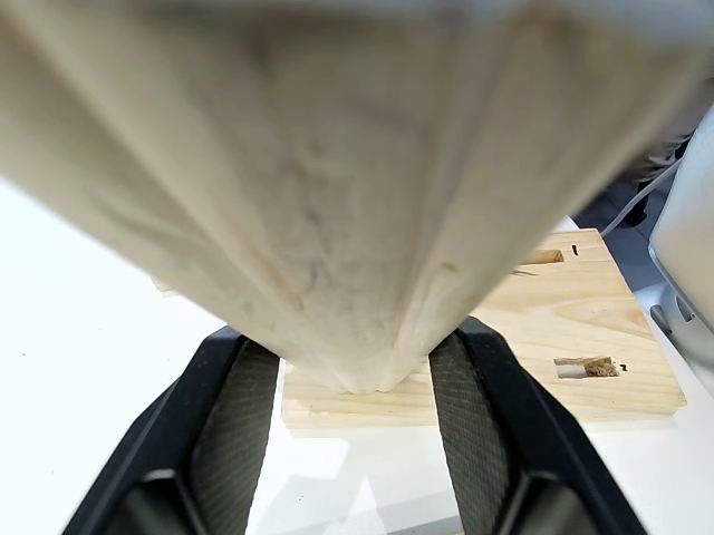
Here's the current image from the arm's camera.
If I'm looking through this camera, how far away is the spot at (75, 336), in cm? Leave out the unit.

25.3

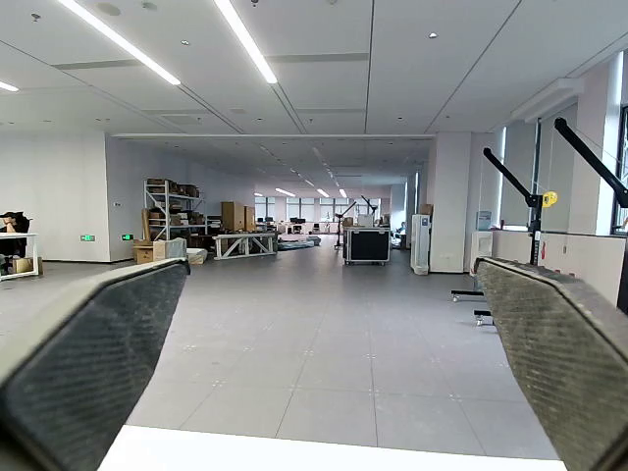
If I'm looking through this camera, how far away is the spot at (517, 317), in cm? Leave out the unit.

7.6

